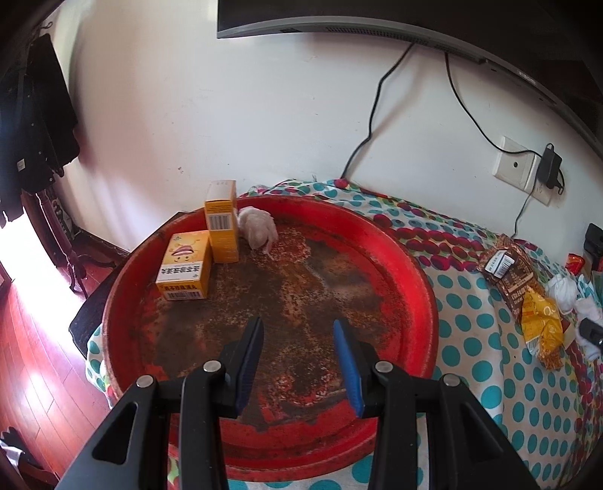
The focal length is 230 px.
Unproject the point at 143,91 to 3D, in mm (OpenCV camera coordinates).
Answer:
(-444, -485, 417)

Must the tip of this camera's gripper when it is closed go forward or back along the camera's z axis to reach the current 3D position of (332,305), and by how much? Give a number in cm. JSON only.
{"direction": "forward", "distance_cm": 10.5}

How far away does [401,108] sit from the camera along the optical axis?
311 millimetres

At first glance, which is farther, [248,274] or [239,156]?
[239,156]

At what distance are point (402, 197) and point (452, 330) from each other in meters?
0.297

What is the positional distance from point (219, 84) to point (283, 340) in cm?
51.3

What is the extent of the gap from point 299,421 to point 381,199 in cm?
39.4

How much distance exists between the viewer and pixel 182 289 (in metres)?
0.218

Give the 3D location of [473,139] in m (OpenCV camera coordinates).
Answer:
(0.319, -0.219, 0.285)

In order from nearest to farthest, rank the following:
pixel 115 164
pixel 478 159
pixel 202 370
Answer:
pixel 202 370, pixel 478 159, pixel 115 164

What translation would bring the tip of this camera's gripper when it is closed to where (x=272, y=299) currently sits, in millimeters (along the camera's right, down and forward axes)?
(-26, 6, 109)

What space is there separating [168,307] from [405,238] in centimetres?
33.7

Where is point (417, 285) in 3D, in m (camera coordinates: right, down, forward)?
(0.124, 0.026, 0.215)

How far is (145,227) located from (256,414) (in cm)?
94.3

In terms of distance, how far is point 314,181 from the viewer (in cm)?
46.8

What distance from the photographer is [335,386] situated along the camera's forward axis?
17.1cm

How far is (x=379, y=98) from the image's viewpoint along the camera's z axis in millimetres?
314

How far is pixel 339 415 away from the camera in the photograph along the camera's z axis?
15.1 cm

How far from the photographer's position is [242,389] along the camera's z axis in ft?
0.229

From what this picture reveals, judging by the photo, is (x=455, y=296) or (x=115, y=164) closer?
(x=455, y=296)

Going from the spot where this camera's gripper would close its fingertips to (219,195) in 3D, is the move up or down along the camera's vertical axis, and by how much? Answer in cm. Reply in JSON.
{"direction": "up", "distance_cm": 10.2}

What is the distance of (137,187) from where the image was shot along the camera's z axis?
2.240ft

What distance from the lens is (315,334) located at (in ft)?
0.688

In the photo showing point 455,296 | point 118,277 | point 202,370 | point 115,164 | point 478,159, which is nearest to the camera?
point 202,370

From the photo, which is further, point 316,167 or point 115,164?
point 115,164

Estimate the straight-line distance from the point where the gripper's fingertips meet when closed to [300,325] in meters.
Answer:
0.090

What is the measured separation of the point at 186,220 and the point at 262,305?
159mm
